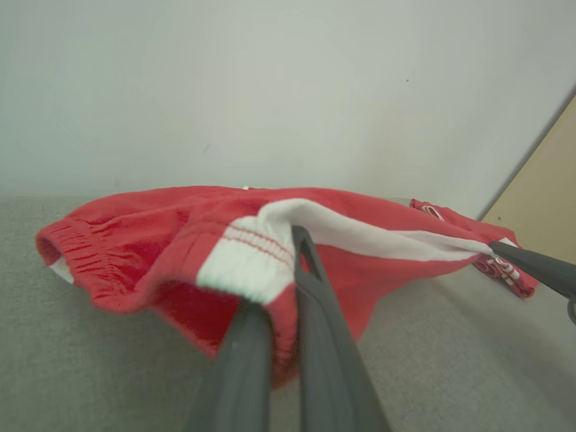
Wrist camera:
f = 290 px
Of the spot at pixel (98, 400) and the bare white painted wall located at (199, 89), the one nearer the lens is the spot at pixel (98, 400).
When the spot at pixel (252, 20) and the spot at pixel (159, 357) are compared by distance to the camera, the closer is the spot at pixel (159, 357).
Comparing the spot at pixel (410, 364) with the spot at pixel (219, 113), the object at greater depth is the spot at pixel (219, 113).
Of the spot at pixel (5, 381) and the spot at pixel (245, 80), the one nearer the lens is the spot at pixel (5, 381).
